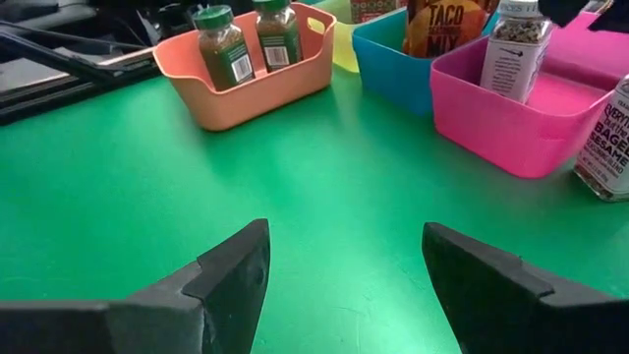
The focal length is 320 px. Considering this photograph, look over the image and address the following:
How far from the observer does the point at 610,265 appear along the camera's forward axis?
20.0 cm

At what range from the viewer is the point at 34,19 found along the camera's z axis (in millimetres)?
679

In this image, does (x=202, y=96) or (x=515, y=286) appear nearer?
(x=515, y=286)

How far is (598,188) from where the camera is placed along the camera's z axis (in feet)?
0.771

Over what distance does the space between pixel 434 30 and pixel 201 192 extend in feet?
0.970

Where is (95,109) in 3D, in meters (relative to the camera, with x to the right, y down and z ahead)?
(-0.334, -0.102, 0.474)

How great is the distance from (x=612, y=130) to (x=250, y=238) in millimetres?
254

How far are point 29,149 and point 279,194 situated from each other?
0.366 metres

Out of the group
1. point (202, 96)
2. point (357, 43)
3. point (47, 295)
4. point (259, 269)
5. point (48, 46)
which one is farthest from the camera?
point (48, 46)

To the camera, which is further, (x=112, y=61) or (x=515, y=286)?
(x=112, y=61)

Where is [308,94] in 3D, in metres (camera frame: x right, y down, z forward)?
(-0.015, -0.107, 0.412)

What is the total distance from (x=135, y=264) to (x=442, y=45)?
36.9 cm

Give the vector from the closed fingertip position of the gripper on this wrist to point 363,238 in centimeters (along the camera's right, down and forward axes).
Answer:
(2.2, 2.7, 13.2)

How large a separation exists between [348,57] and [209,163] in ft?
0.762

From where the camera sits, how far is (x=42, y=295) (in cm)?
24.2

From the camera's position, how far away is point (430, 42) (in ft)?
1.162

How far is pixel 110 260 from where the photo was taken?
0.258m

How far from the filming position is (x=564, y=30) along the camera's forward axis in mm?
335

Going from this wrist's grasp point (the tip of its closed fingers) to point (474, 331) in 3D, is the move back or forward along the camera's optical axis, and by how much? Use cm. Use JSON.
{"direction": "back", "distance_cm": 3.1}

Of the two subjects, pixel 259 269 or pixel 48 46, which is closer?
pixel 259 269

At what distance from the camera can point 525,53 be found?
0.273 meters

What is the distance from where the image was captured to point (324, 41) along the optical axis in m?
0.368

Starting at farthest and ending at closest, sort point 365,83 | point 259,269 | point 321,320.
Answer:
point 365,83 → point 321,320 → point 259,269

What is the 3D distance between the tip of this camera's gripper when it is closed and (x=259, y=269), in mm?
33

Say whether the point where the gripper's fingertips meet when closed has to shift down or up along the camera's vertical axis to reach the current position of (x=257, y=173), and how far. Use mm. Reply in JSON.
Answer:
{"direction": "up", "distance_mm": 23}

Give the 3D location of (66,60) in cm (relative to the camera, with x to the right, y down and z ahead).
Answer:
(-37.7, -17.5, 47.1)

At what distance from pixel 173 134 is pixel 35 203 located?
153 millimetres
